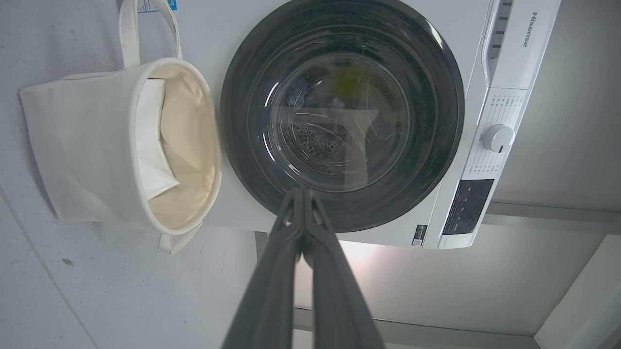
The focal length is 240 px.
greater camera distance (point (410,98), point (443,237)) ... point (443,237)
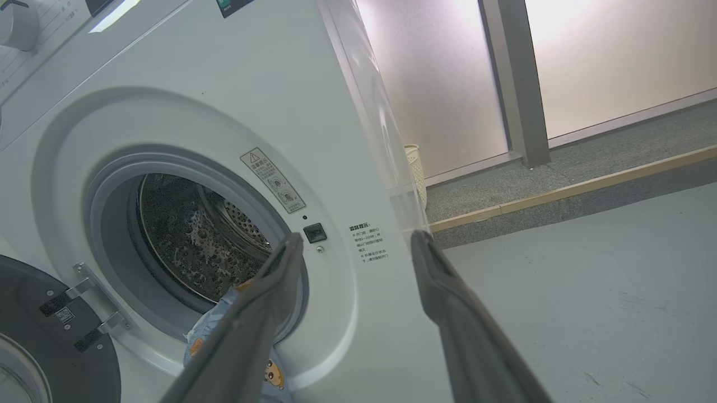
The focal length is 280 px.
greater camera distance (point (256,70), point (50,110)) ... point (50,110)
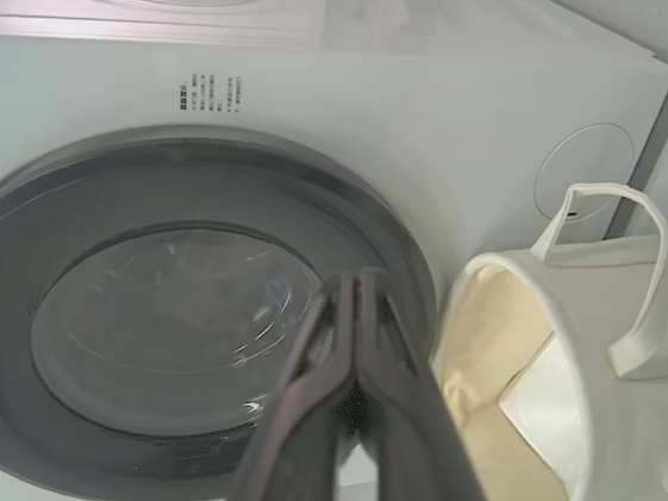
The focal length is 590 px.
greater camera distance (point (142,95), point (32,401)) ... point (32,401)
